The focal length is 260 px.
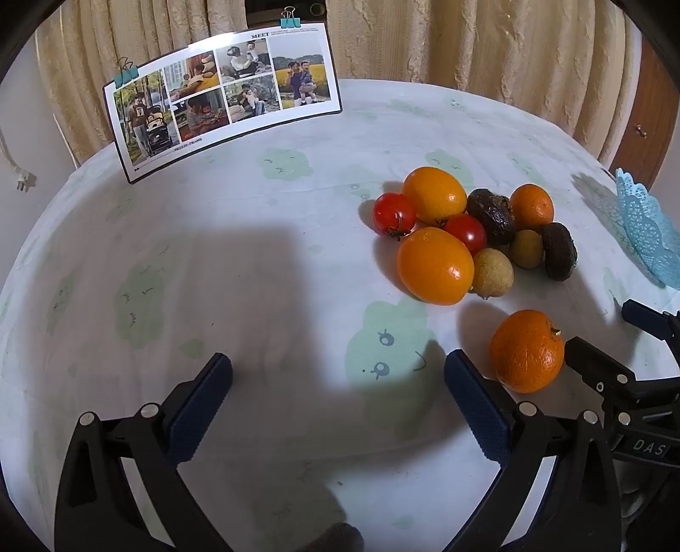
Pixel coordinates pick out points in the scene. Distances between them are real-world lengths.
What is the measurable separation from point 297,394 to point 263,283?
0.063m

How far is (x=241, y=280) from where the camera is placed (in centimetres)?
14.0

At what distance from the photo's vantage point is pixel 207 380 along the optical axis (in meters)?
0.083

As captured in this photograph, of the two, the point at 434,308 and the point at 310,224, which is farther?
the point at 310,224

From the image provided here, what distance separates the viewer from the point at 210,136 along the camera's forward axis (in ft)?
0.819

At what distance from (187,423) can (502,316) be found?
0.153m

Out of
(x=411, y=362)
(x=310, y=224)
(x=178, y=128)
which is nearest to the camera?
(x=411, y=362)

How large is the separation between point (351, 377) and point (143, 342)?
0.385ft

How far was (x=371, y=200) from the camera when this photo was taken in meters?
0.179

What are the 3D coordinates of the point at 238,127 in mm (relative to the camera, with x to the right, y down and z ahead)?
(-118, -183, 259)

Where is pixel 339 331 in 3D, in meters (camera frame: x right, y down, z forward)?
(0.001, 0.024, 0.121)

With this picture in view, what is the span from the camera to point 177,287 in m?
0.138

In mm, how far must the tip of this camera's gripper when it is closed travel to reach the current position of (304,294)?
32

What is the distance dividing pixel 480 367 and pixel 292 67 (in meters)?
0.356

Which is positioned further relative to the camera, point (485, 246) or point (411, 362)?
point (485, 246)

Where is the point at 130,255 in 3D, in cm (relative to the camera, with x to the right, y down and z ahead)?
(-16.2, -2.0, 15.7)

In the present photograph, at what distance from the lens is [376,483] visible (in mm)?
81

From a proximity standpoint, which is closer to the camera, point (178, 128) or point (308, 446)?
point (308, 446)

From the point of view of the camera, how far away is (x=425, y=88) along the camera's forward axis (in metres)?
0.347

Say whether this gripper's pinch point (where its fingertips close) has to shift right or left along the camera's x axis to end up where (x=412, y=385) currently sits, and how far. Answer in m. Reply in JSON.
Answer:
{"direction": "right", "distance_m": 0.033}

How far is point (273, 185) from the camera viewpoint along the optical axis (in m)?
0.194

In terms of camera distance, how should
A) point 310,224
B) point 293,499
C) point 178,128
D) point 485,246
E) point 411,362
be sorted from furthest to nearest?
point 178,128 > point 310,224 > point 485,246 > point 411,362 > point 293,499

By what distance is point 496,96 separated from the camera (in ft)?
1.611

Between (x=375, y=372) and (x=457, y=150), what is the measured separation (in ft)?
0.813

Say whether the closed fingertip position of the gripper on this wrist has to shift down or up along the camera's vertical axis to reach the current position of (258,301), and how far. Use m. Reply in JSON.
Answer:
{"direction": "up", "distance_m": 0.024}

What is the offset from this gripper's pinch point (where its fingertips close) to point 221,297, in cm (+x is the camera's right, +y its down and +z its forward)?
(-6.3, -2.5, 0.3)

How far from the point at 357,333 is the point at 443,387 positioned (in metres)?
0.048
